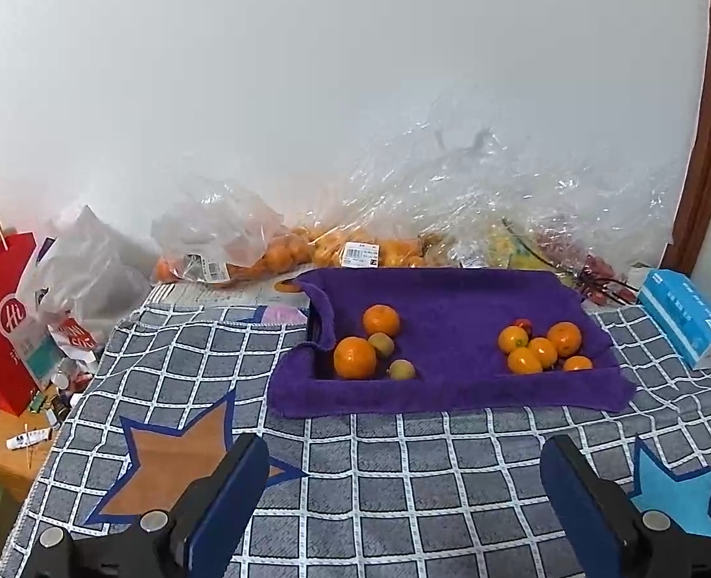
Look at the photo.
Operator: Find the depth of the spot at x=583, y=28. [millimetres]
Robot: Its depth is about 461 mm.
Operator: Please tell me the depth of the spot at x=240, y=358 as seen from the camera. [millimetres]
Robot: 420 mm from the camera.
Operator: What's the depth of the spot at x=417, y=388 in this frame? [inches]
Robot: Approximately 13.5 in.
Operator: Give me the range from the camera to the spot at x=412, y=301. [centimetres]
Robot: 50.6 cm, roughly.
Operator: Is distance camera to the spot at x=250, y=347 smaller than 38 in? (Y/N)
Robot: Y
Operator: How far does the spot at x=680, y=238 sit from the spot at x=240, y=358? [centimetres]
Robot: It comes to 82.0 cm.
